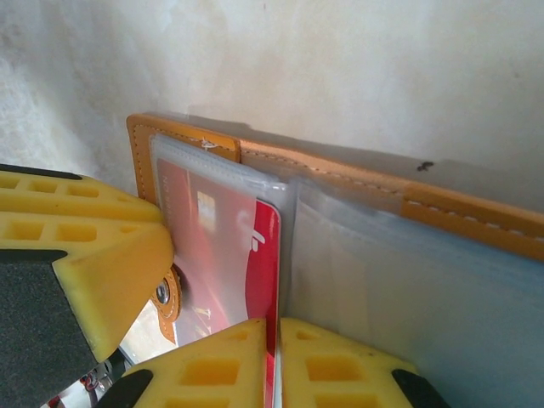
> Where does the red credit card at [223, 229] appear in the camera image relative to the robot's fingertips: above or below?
Above.
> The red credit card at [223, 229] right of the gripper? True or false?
False.
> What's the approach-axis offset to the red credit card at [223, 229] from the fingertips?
13mm.
